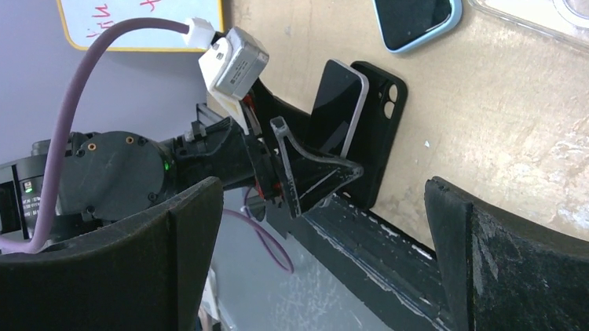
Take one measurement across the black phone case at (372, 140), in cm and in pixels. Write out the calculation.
Actual size ≈ 14.8 cm
Opposite edges: (365, 209), (380, 69)
Apparent size = √((380 - 365)² + (209 - 69)²) = 141 px
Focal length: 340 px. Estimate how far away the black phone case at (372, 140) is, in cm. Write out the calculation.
Depth = focal length × actual size / apparent size = 340 × 14.8 / 141 = 35.7 cm
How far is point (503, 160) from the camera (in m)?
0.251
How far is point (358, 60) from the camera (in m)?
0.344
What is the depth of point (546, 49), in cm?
21.6
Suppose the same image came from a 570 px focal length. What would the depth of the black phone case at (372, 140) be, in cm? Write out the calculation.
Depth = focal length × actual size / apparent size = 570 × 14.8 / 141 = 59.8 cm
